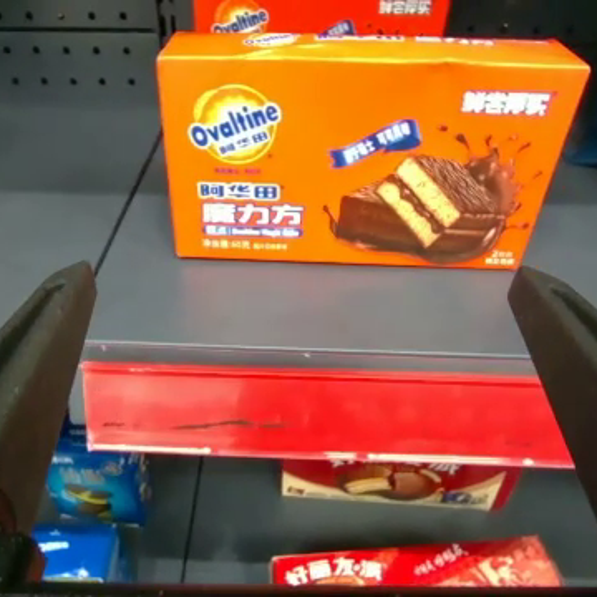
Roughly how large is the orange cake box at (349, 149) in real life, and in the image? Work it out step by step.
True span ≈ 18.0 cm
Edge pixels: (164, 145), (557, 155)
Apparent span = √((557 - 164)² + (155 - 145)²) = 393 px
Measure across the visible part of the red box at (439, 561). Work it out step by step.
True span ≈ 24.7 cm
Edge pixels: (272, 561), (551, 561)
Apparent span = 551 - 272 = 279 px
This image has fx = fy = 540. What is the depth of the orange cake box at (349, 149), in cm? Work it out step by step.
Depth = focal length × true span / apparent span = 540 × 18.0 / 393 = 24.7 cm
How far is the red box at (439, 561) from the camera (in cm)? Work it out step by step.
Depth = focal length × true span / apparent span = 540 × 24.7 / 279 = 47.8 cm
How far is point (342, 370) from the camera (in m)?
0.235
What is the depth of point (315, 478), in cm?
62.6
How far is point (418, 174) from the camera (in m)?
0.254
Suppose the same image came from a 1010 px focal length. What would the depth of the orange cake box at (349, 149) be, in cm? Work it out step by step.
Depth = focal length × true span / apparent span = 1010 × 18.0 / 393 = 46.3 cm
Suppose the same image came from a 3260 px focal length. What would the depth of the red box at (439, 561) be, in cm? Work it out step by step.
Depth = focal length × true span / apparent span = 3260 × 24.7 / 279 = 288.6 cm
